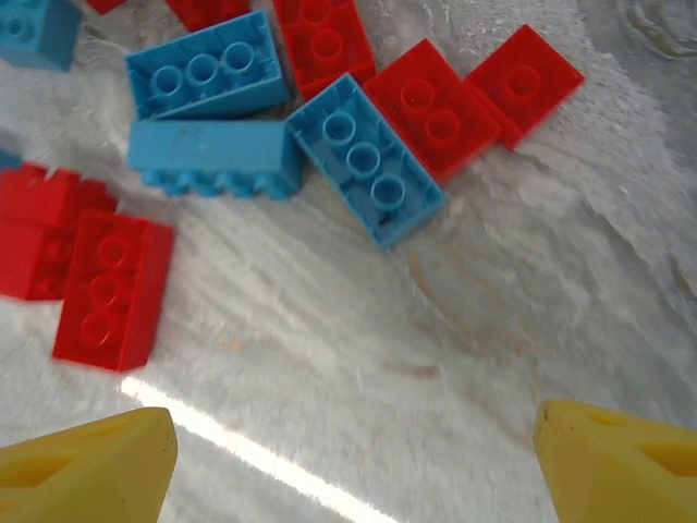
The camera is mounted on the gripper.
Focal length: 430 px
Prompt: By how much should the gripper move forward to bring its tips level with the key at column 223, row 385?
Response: I don't see the key anywhere in the frame.

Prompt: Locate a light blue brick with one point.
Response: column 365, row 158

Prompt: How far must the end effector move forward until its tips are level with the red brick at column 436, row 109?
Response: Looks like 0.10 metres.

